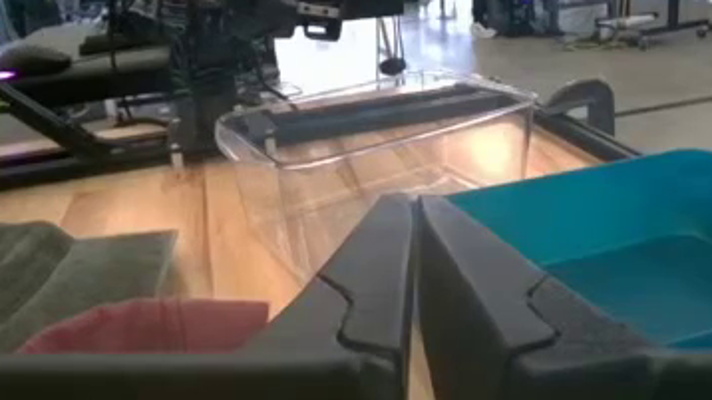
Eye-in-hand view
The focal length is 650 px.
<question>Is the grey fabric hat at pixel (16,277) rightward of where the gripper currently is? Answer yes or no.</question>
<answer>no</answer>
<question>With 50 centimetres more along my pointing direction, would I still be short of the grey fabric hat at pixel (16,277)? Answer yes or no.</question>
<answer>no</answer>
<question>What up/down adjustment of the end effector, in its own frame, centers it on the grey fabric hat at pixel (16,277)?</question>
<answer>down 20.7 centimetres</answer>
